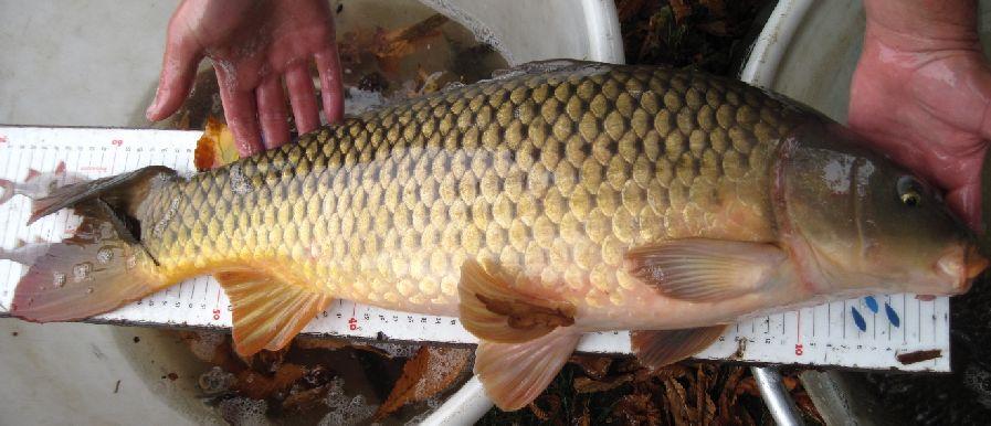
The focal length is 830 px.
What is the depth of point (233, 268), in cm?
62.4
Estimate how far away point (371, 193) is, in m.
0.563
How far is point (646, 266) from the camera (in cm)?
51.4
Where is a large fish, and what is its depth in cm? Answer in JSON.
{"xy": [523, 222], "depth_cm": 53.3}
